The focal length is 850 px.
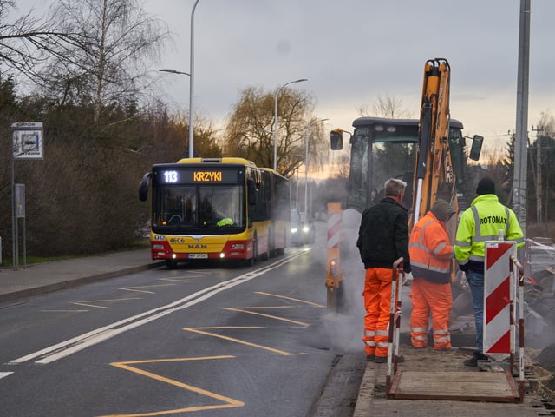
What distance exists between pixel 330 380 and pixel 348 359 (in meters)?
1.27

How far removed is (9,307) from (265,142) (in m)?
55.3

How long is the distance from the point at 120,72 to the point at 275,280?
15013 mm

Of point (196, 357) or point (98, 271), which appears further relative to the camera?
point (98, 271)

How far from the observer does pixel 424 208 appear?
1110 centimetres

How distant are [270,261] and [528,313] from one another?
1629 centimetres

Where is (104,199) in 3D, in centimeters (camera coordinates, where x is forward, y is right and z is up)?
(3008, -609, 32)

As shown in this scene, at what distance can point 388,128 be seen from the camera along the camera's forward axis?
46.3 ft

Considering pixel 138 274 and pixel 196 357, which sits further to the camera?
pixel 138 274

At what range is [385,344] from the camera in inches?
336

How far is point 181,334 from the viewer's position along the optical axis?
1081 cm

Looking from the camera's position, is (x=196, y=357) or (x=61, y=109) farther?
(x=61, y=109)

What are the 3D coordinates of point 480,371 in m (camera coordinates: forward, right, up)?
(7.73, 1.86, -1.49)

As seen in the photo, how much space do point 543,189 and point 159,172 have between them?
45.0 m

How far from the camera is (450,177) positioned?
12.0 metres

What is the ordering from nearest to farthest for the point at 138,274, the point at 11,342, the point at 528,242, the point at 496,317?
the point at 496,317
the point at 11,342
the point at 528,242
the point at 138,274

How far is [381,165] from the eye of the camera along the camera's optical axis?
1402 centimetres

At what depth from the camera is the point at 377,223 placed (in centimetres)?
872

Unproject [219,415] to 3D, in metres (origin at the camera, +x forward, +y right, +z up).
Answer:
(6.59, -0.45, -1.60)

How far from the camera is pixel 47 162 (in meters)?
25.5

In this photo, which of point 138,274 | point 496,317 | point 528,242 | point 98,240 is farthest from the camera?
point 98,240

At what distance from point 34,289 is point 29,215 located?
768 centimetres

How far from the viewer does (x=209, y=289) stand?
1730cm
